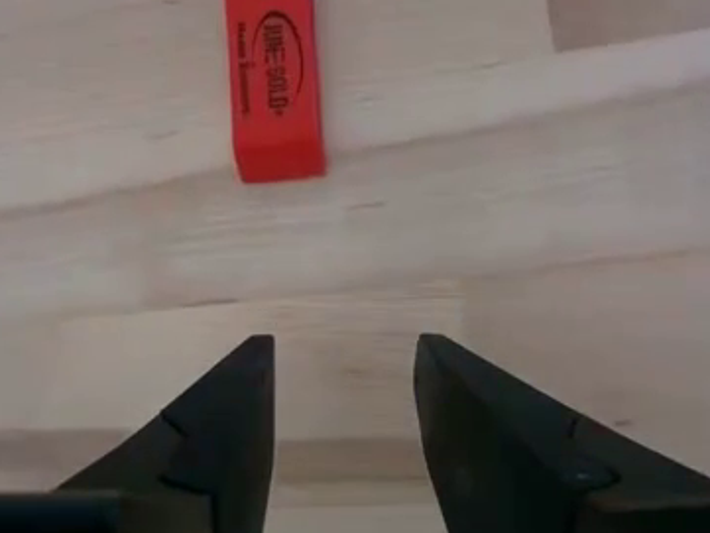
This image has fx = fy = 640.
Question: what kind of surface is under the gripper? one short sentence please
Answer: it's a pale wooden surface with visible grain.

Question: I'd like the distance from the camera to the red eraser located at (276, 44).
Answer: 0.139m.

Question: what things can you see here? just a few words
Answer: a red block with black print, two dark gripper fingers

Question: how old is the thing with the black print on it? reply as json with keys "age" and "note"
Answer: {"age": null, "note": "can't tell its age from a photo"}

Question: What's the range from the camera to point (382, 217)?
Answer: 0.140m.

Question: How far into the scene is point (97, 115), counting from the camera?
Answer: 0.147m.

